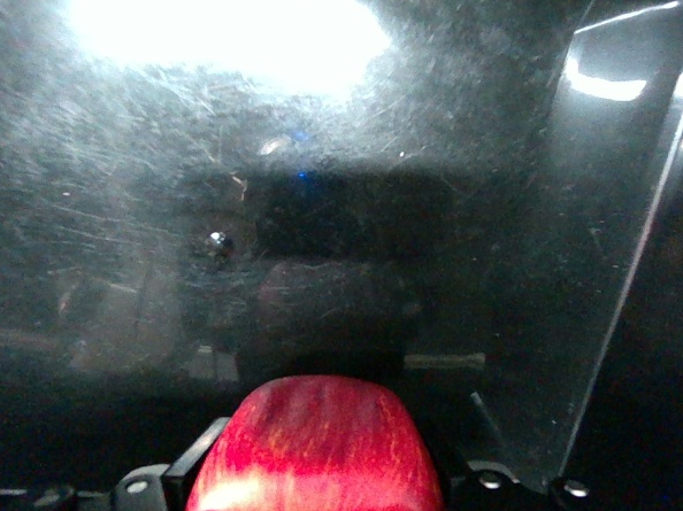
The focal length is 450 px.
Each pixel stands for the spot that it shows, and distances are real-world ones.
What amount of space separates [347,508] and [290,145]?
4.05 inches

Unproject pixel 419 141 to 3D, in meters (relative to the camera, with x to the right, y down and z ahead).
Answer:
(0.025, -0.037, 0.144)

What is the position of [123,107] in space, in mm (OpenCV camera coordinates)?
(-65, -45, 136)

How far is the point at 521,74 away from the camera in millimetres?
139

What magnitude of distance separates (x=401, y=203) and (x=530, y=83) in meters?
0.056

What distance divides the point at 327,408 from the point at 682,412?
0.120 metres

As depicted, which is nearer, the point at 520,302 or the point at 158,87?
the point at 158,87

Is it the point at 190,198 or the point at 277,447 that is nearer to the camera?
the point at 277,447

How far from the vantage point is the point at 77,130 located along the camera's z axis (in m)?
0.137

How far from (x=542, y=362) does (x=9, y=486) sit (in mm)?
216

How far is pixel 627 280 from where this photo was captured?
0.538ft

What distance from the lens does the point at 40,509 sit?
0.100m

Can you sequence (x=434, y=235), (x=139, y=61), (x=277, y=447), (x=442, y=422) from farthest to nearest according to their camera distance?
(x=442, y=422), (x=434, y=235), (x=139, y=61), (x=277, y=447)

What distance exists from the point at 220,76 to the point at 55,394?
0.424ft

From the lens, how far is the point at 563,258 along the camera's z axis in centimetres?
16.0

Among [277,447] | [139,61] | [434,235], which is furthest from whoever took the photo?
[434,235]

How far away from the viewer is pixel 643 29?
137 millimetres

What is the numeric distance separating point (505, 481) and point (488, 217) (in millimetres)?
83

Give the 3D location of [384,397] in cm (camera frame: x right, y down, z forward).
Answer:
(1.3, 4.4, 13.6)

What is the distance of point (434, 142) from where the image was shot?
0.145 metres

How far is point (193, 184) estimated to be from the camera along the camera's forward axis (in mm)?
144

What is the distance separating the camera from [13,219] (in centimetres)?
14.5

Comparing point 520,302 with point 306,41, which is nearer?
point 306,41
